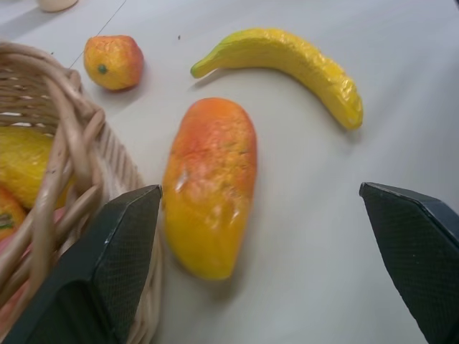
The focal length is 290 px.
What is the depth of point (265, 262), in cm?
16.6
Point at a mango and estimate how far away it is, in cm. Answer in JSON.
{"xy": [210, 186], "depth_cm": 14.3}
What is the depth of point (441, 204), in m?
0.072
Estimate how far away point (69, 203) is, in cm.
9.5
